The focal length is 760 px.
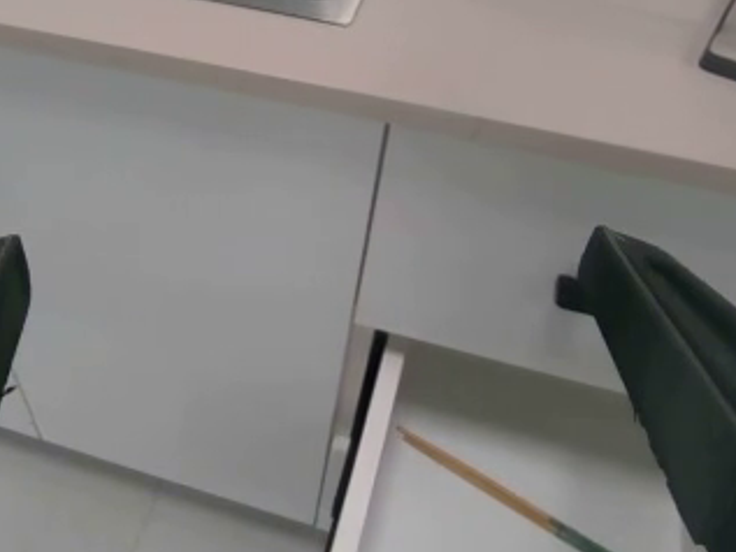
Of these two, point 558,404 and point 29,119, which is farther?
point 558,404

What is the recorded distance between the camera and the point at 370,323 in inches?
25.62

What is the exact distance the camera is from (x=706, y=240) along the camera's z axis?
51.4cm

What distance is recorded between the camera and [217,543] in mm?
1038

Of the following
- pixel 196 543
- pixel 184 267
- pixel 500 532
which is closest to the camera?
pixel 184 267

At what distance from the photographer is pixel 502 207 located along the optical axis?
527 mm

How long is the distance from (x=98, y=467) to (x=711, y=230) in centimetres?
89.6

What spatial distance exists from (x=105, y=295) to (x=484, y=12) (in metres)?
0.417

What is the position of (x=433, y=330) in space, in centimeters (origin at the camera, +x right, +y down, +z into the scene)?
(5.0, 4.5, 64.0)

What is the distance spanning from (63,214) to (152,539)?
590 mm

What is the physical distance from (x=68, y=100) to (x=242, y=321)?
25.4 centimetres

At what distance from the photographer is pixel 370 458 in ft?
2.012

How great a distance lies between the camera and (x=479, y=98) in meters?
0.473

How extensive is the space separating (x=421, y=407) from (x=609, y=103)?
1.349ft

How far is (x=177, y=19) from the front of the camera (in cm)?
49.0

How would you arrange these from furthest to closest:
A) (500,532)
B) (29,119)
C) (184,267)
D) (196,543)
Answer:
(196,543) → (500,532) → (184,267) → (29,119)

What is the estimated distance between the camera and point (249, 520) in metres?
1.066

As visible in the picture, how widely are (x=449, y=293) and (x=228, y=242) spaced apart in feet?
0.588

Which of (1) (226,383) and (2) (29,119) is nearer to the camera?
(2) (29,119)

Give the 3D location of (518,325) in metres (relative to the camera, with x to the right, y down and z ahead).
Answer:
(0.114, 0.039, 0.614)

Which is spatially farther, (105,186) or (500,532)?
(500,532)

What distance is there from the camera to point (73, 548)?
1003 mm

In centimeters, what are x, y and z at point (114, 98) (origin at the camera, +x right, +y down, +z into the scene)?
(-17.8, -12.5, 51.4)
